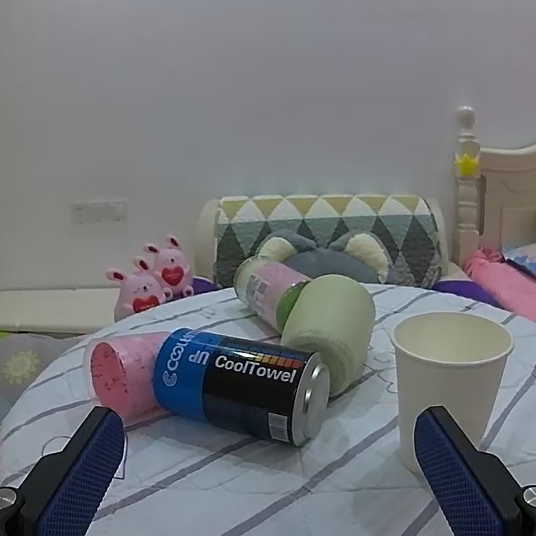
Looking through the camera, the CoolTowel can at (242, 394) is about 25.5 cm away.
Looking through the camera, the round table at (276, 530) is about 19.2 cm away.
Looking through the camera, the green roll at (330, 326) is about 31.4 cm away.
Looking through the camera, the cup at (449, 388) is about 19.3 cm away.
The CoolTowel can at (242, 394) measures 6.2 cm across.
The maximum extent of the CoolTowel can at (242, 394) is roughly 12.0 cm.
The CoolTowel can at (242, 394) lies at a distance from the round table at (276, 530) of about 8.9 cm.
